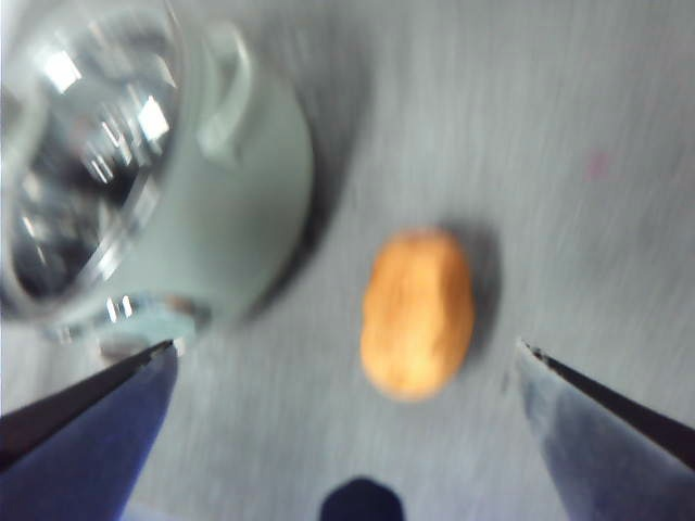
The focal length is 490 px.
Question: Distance between end-effector fingertips and the orange-brown potato, in cm?
Answer: Looks like 13.1 cm.

